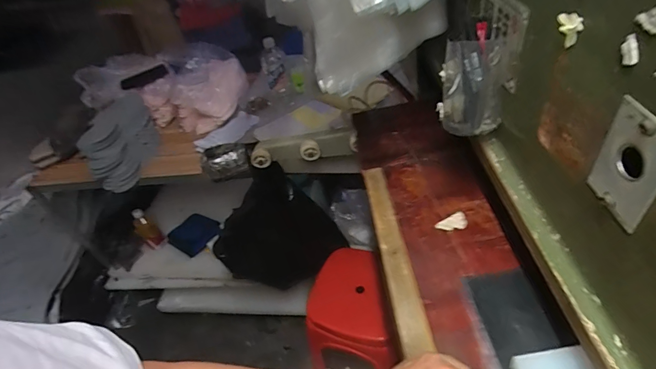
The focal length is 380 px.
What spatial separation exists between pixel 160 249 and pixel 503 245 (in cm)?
123.6

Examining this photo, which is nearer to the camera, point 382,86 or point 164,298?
point 382,86

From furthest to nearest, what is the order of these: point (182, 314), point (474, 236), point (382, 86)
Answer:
point (182, 314)
point (382, 86)
point (474, 236)

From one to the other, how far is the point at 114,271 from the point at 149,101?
2.058 feet

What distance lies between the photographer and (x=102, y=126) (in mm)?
1123

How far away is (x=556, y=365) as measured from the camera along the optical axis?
38.2 centimetres

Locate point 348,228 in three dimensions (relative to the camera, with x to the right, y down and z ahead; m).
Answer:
(0.071, 0.152, 1.302)

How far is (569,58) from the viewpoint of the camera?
335 mm

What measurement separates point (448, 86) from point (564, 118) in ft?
0.544

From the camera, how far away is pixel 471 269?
0.502m

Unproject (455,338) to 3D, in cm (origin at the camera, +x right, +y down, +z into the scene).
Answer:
(14.7, 17.9, 43.7)

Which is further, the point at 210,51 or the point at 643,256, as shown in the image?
the point at 210,51

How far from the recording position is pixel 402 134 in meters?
0.728

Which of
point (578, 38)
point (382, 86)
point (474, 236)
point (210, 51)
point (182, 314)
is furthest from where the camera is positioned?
point (182, 314)

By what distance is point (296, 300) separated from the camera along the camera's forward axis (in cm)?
132.5

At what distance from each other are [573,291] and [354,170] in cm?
62.1

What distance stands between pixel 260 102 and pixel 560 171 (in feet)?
3.271

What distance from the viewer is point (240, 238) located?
3.386 ft

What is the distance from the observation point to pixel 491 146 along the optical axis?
1.733ft

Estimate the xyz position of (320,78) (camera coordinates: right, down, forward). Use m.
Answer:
(-0.011, -0.159, 0.565)

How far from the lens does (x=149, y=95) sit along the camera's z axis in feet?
3.868

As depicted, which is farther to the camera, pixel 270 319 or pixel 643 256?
pixel 270 319

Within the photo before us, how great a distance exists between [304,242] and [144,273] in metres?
0.686
